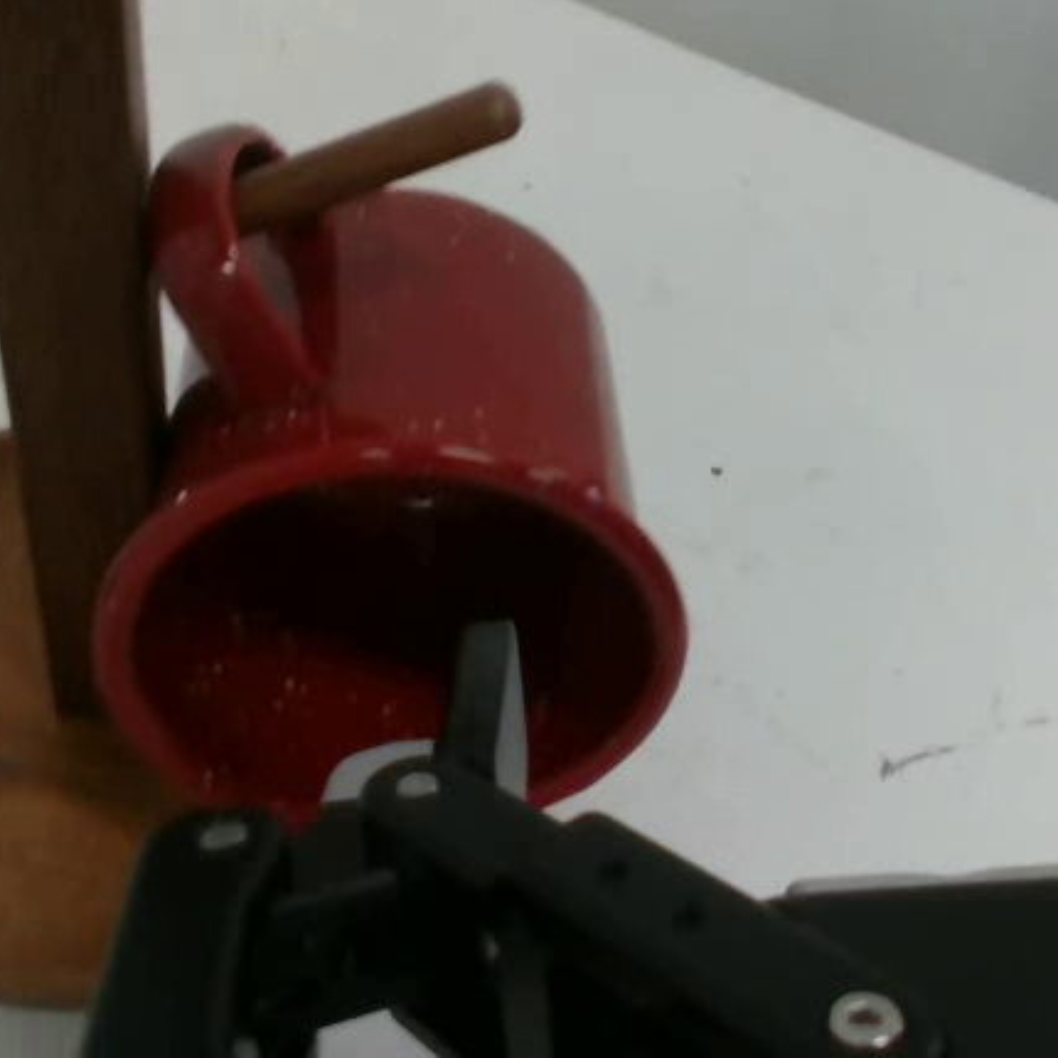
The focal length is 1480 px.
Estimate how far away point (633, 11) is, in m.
0.982
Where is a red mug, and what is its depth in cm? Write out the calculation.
Location: (399, 461)
Edge pixels: (168, 461), (632, 520)
Apparent size = sqrt((632 - 168)^2 + (520 - 461)^2) = 468 px
True size ≈ 7.5 cm
Depth = focal length * true size / apparent size = 1480 * 7.5 / 468 = 23.7 cm
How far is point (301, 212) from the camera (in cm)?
23.5
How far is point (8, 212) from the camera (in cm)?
22.1
